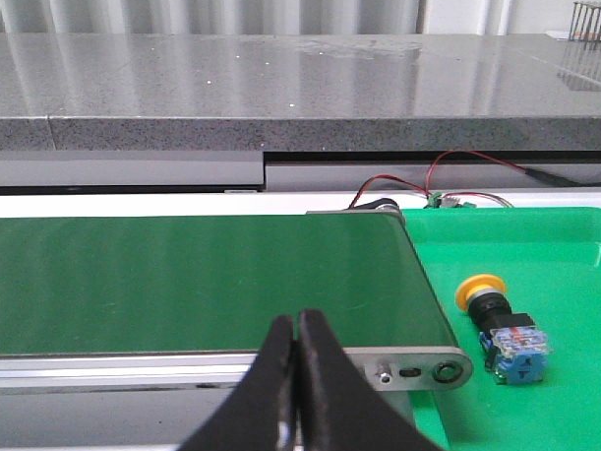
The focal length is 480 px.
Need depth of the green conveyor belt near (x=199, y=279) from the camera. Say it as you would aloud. Three hundred fourteen millimetres.
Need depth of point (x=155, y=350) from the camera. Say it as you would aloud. Two hundred sixty millimetres.
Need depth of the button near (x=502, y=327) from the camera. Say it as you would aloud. Three hundred thirty-two millimetres.
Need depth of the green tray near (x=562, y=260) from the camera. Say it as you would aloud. Four hundred fifty-seven millimetres.
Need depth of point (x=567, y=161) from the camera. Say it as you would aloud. Five hundred ninety millimetres.
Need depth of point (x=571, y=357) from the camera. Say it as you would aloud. Three hundred fifty millimetres.
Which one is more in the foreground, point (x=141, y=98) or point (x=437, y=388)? Point (x=437, y=388).
